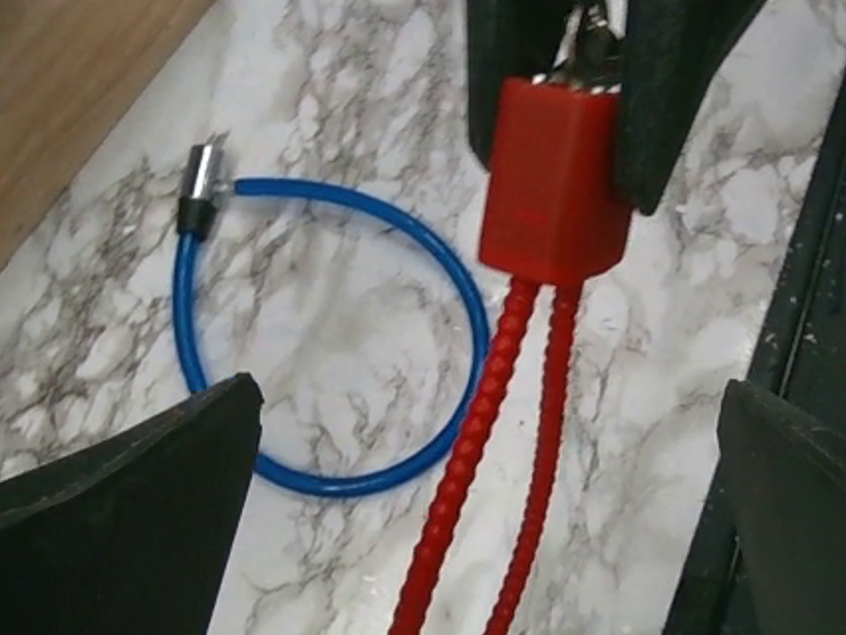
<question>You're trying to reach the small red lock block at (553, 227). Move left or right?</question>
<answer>The side of the gripper that the small red lock block at (553, 227) is on is the right.</answer>
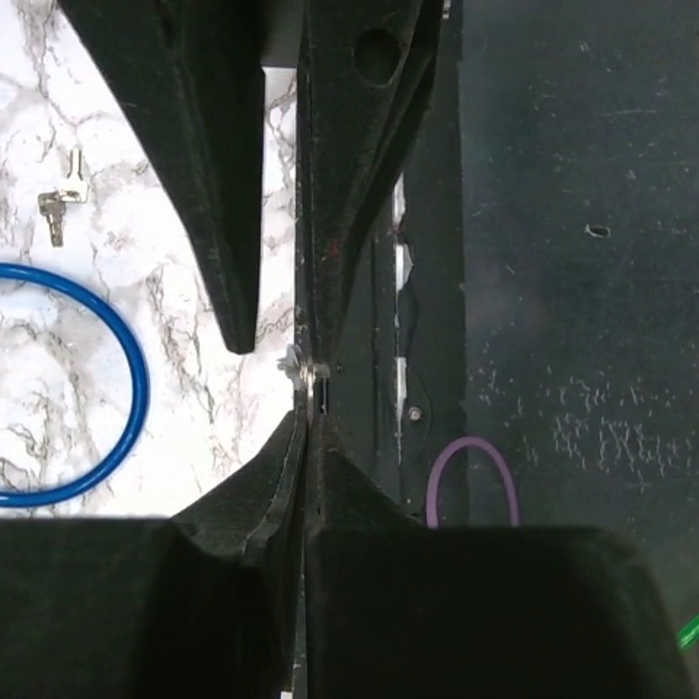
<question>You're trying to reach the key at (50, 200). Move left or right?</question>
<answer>The side of the gripper that the key at (50, 200) is on is the left.</answer>
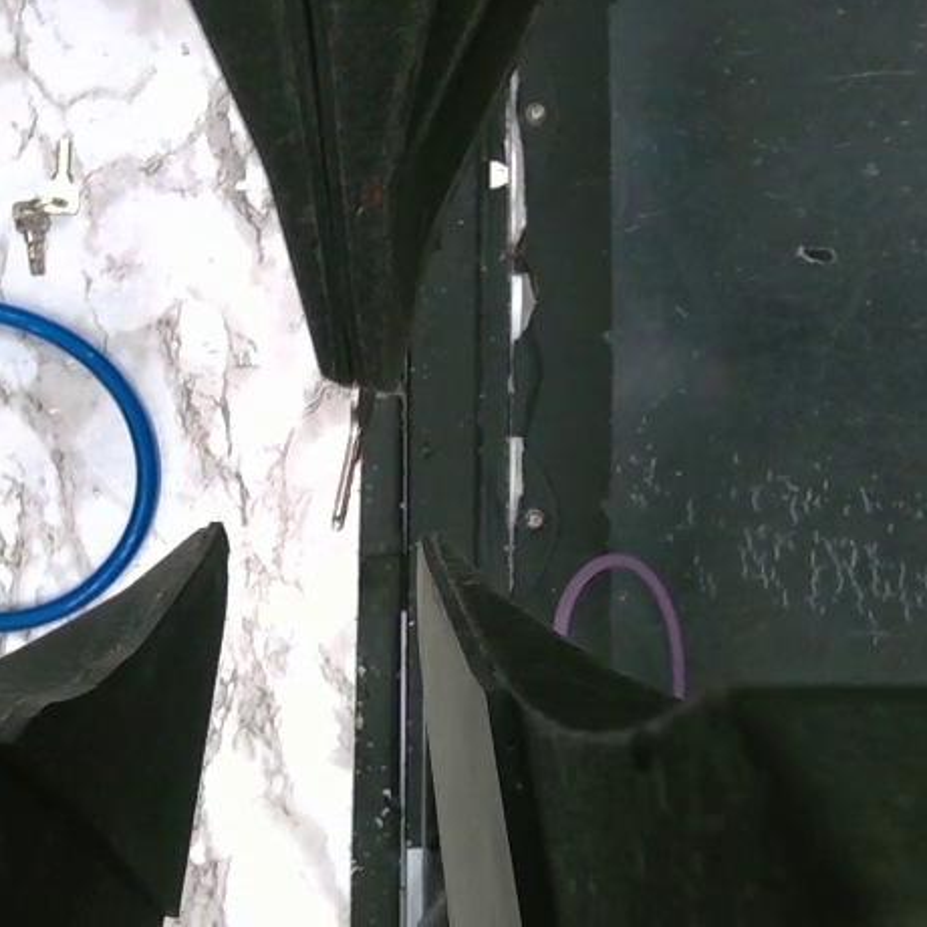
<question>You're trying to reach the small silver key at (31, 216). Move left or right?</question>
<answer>The side of the gripper that the small silver key at (31, 216) is on is the left.</answer>
